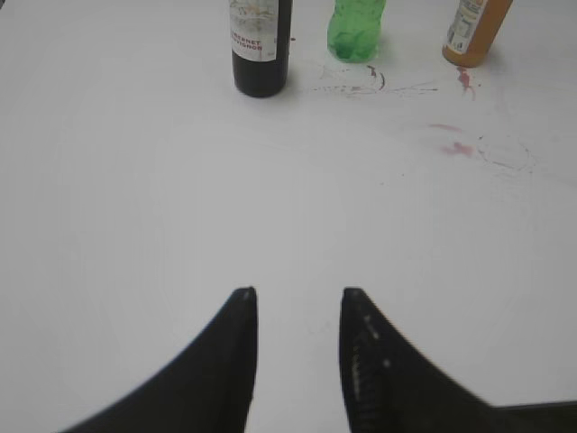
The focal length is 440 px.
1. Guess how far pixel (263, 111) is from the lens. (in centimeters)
about 49 cm
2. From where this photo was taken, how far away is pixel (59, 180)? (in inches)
about 16 in
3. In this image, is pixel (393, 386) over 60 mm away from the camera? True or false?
true
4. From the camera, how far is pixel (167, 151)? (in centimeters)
about 44 cm
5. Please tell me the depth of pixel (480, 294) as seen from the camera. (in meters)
about 0.36 m
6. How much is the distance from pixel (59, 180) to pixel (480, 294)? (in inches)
about 15 in
